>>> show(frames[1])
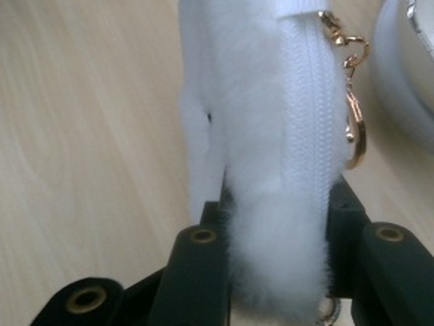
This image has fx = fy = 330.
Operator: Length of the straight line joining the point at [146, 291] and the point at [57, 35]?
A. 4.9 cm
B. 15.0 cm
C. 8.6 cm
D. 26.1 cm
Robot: D. 26.1 cm
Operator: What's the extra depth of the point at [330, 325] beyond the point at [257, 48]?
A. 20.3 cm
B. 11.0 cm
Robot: B. 11.0 cm
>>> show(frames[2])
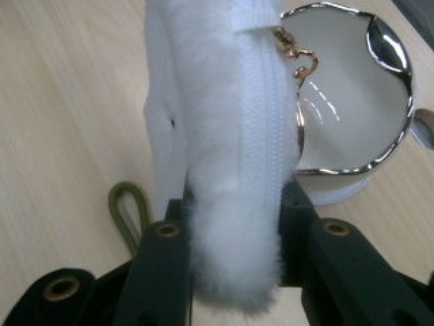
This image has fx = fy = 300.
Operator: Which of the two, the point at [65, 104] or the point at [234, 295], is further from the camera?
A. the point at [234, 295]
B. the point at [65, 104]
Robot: B. the point at [65, 104]
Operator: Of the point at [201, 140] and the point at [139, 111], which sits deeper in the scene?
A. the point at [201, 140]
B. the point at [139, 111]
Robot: B. the point at [139, 111]
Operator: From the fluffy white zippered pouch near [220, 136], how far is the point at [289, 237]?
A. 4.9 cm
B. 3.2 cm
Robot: B. 3.2 cm
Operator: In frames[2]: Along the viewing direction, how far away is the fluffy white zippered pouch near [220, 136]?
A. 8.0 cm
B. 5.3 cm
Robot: A. 8.0 cm
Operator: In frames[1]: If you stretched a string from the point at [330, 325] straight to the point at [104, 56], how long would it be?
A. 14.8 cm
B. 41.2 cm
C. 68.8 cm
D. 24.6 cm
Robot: D. 24.6 cm
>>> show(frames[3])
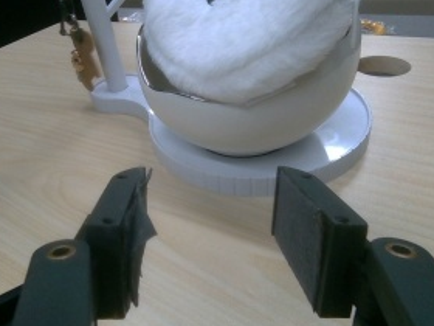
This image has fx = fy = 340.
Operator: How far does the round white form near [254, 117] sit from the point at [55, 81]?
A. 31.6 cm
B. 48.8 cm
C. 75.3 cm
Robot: A. 31.6 cm
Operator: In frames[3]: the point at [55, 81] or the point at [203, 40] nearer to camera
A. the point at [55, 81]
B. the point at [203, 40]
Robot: B. the point at [203, 40]
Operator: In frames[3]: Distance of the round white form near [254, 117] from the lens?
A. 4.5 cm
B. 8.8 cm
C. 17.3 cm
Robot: C. 17.3 cm
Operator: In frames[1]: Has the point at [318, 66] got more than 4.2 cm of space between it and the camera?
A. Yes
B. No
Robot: A. Yes
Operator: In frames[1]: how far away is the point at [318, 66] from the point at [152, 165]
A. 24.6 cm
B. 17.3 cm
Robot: B. 17.3 cm
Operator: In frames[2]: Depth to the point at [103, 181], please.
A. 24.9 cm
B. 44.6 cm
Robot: A. 24.9 cm
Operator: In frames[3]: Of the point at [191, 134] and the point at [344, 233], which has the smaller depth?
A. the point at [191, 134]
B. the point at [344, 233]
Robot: B. the point at [344, 233]
